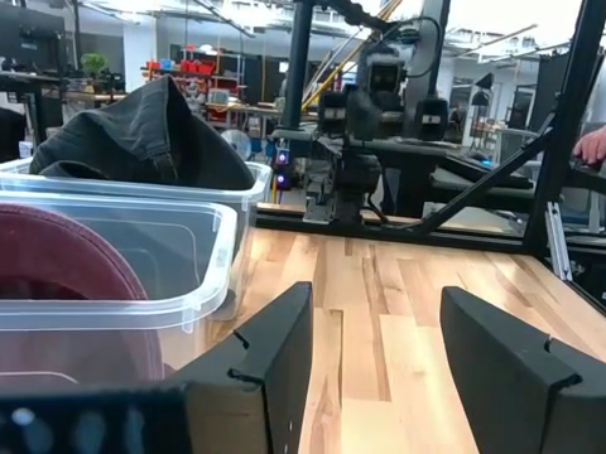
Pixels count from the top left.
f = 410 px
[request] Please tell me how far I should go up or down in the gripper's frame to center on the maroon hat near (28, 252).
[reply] 1.0 inches down
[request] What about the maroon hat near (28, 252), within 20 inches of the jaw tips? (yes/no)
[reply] yes
